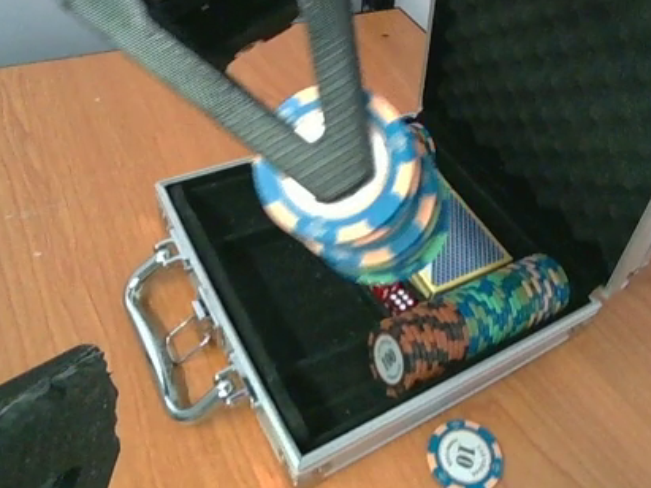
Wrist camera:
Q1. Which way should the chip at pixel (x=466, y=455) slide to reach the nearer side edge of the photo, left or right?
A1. Right

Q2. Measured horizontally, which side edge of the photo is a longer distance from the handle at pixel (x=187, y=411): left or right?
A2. Right

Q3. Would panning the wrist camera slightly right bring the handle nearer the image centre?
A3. No

